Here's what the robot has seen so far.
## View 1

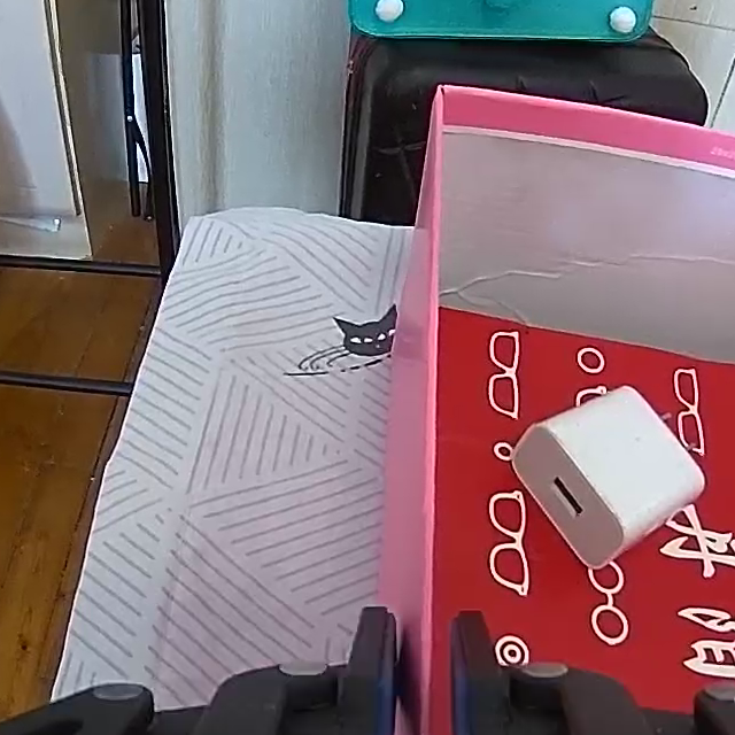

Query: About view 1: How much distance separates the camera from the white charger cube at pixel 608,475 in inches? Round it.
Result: ~9 in
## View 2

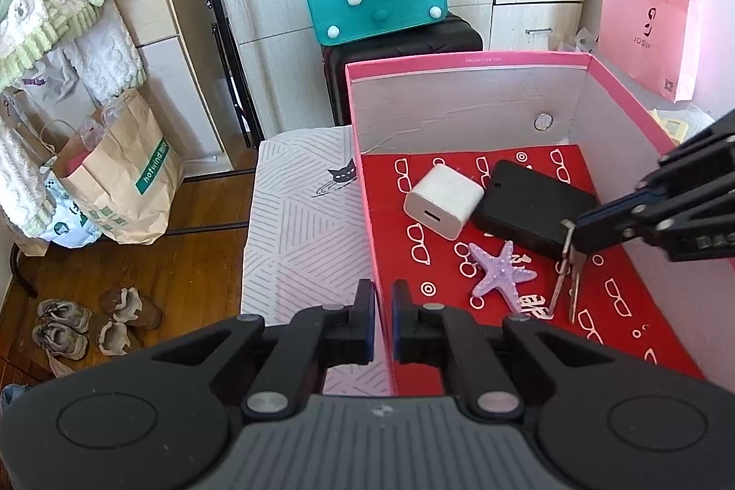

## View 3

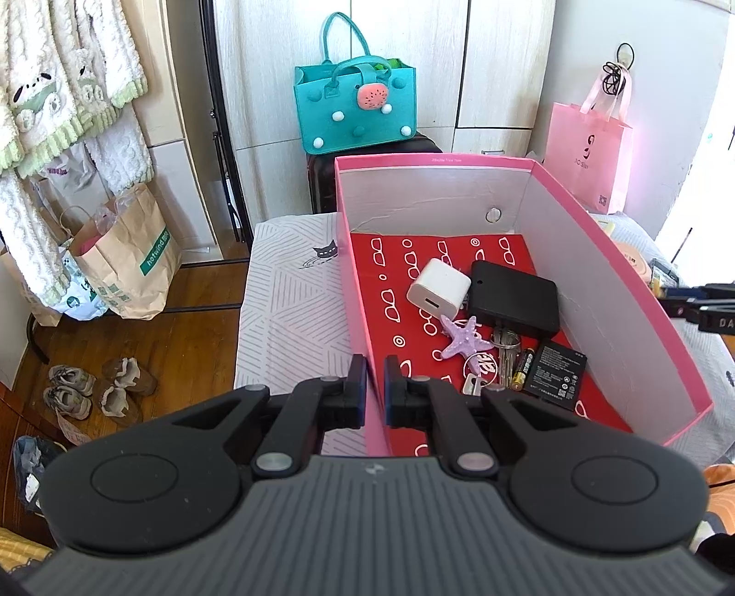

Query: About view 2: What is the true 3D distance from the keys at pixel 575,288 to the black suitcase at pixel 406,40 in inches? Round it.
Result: ~28 in
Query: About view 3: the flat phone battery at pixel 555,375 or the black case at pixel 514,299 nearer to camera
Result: the flat phone battery
